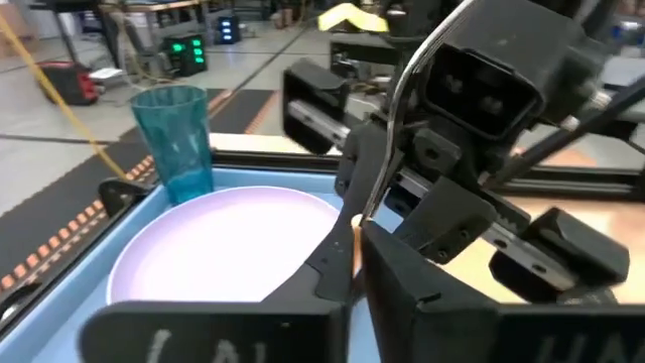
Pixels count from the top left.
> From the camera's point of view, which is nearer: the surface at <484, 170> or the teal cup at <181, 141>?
The surface at <484, 170>.
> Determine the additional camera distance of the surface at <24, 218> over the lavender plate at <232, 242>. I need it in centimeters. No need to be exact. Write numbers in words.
One hundred thirty-eight centimetres.
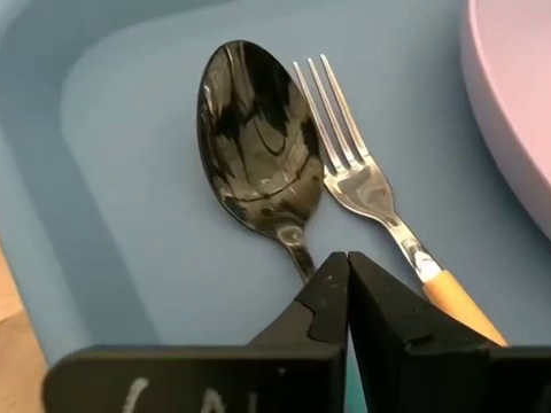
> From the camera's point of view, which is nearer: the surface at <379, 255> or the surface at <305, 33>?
The surface at <379, 255>.
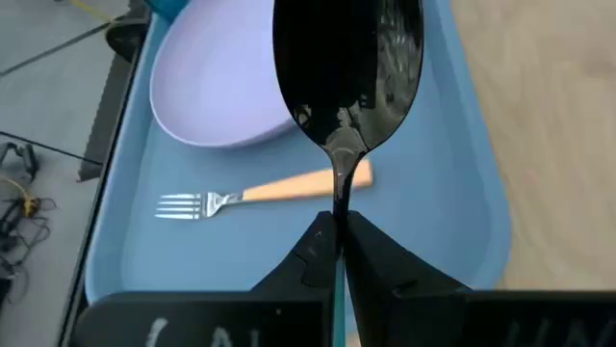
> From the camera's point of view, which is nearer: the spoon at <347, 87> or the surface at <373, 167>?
The spoon at <347, 87>.
